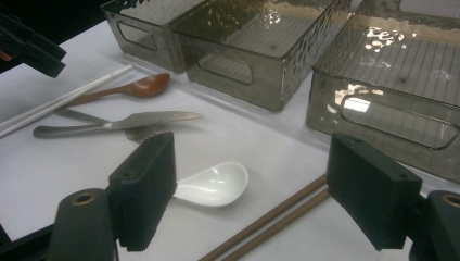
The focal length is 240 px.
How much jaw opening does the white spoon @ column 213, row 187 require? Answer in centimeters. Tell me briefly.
3.8 cm wide.
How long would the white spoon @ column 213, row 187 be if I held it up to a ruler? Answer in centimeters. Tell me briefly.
Roughly 6.5 cm.
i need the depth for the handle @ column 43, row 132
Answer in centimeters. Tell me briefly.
Close to 30.5 cm.
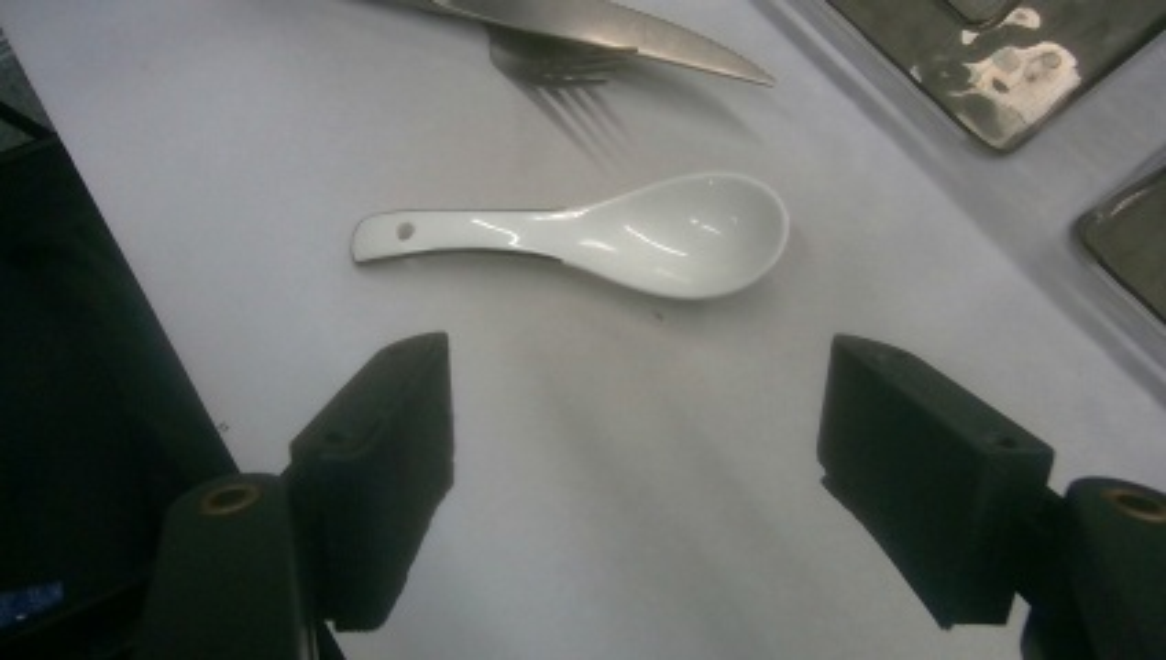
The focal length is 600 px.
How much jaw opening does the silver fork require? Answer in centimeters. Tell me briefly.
1.8 cm wide.
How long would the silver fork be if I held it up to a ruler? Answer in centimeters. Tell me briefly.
Roughly 4.6 cm.
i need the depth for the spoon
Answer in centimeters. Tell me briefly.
Close to 19.7 cm.
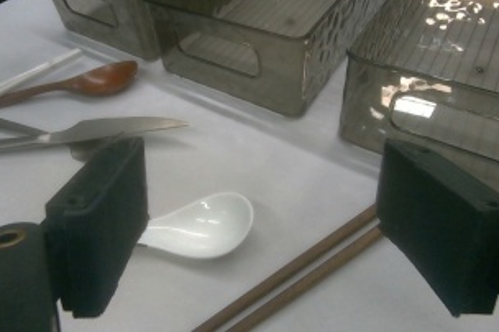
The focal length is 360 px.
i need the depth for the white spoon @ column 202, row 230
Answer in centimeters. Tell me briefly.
Close to 23.4 cm.
